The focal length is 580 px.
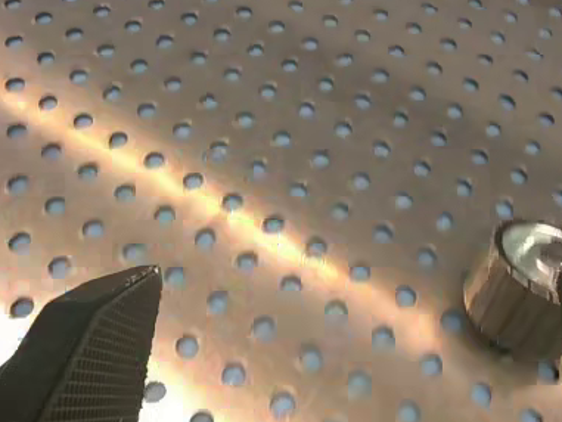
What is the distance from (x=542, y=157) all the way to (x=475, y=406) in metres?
0.12

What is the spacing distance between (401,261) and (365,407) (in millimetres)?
57

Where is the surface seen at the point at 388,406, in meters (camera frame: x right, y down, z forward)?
(0.035, 0.064, 0.190)

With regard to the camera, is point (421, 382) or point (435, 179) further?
point (435, 179)

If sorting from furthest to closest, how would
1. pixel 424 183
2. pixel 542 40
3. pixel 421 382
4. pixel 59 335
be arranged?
pixel 542 40
pixel 424 183
pixel 421 382
pixel 59 335

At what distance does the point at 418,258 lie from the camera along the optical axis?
219 millimetres

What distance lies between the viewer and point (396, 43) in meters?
0.28

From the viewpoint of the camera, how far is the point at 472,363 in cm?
19.8

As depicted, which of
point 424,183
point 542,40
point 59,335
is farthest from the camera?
point 542,40

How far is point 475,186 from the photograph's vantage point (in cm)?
23.9

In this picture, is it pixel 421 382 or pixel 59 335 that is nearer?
pixel 59 335

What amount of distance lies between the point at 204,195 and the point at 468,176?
10.9cm

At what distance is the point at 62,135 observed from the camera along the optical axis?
23.9 centimetres

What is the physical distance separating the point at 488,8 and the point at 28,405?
0.30 meters

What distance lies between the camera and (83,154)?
0.23 meters

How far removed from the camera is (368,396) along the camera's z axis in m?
0.19

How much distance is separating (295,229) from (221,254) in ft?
0.10

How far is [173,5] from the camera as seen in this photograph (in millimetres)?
284

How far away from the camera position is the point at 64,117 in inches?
9.60

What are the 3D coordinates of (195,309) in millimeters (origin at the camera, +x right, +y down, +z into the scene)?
(-30, 34, 205)

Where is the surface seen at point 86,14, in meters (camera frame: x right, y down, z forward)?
(-0.092, -0.093, 0.275)

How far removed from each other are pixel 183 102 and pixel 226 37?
45 millimetres

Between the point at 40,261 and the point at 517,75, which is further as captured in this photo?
the point at 517,75
